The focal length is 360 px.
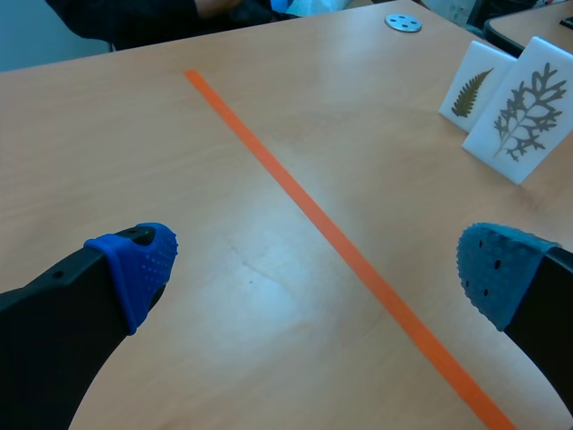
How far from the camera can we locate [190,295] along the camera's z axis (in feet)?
1.02

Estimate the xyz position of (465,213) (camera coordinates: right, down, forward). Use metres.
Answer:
(0.203, -0.002, 0.399)

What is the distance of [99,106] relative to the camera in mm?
454

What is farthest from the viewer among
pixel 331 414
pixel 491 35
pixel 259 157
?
pixel 491 35

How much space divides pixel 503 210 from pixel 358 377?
26.9 cm

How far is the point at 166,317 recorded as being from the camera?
0.30 meters

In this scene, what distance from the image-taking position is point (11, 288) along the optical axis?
301 mm

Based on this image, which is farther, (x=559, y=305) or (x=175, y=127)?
(x=175, y=127)

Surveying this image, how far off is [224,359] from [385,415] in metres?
0.13

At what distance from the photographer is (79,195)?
36.7cm

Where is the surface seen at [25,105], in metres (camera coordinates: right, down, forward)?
(-0.324, -0.136, 0.443)

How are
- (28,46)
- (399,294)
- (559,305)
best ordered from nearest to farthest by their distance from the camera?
(559,305) < (399,294) < (28,46)

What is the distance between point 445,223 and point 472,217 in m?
0.04

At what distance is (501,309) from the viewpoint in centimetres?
9.0

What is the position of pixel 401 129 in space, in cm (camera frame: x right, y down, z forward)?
(15.5, -11.5, 47.9)

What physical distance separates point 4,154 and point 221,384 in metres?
0.35

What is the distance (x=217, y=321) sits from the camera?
299mm

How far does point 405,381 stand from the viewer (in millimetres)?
282

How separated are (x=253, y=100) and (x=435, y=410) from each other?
0.41 metres

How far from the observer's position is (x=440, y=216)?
39.3 cm

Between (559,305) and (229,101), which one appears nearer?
(559,305)

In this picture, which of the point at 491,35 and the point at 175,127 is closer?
the point at 175,127

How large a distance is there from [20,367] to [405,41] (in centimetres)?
71.1
